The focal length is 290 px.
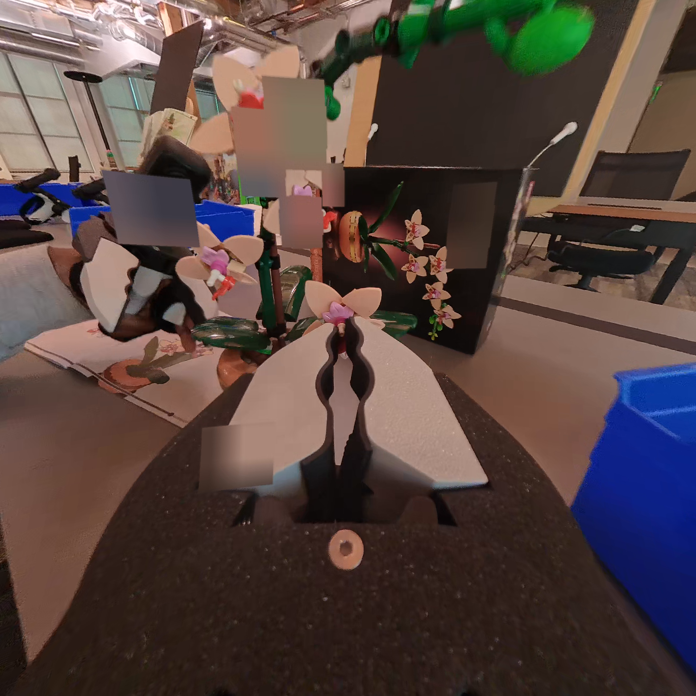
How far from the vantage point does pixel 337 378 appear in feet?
1.00

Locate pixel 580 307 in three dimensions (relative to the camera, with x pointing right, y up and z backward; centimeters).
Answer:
(38.3, 6.6, -48.0)

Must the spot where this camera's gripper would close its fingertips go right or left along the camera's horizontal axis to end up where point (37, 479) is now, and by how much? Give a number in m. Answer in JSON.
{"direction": "left", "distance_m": 0.213}

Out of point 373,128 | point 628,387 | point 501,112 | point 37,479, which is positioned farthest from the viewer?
point 373,128

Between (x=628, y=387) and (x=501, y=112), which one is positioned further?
(x=501, y=112)

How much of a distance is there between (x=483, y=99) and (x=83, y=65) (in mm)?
7930

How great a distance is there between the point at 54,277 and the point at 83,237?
0.08m

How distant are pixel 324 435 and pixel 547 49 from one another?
0.21 metres

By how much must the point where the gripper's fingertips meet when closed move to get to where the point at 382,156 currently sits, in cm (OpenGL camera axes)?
(5.4, 27.9, -29.7)

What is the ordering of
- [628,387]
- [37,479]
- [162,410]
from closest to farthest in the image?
[628,387] < [37,479] < [162,410]

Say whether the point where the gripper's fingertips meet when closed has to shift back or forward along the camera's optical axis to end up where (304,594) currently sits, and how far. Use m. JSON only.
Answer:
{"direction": "back", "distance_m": 0.099}

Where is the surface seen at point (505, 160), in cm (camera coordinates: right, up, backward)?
(18.6, 22.1, -34.4)

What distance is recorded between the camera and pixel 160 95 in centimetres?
104.5

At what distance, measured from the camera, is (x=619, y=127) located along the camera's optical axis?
4047 mm

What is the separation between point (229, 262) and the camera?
0.18 m

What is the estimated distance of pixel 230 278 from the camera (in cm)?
18.0

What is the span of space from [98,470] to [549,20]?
373mm

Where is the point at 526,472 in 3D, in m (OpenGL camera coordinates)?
(0.040, -0.028, -0.066)

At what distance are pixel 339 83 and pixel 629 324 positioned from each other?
618.5 centimetres

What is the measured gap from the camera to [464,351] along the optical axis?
1.150 feet

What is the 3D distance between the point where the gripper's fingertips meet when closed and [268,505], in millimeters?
96

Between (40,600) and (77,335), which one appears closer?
(40,600)

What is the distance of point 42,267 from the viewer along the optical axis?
257 millimetres

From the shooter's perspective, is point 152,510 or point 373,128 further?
point 373,128

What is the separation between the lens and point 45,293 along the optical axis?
0.26m

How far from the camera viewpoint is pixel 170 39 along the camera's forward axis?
1038mm

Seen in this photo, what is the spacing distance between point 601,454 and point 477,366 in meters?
0.19
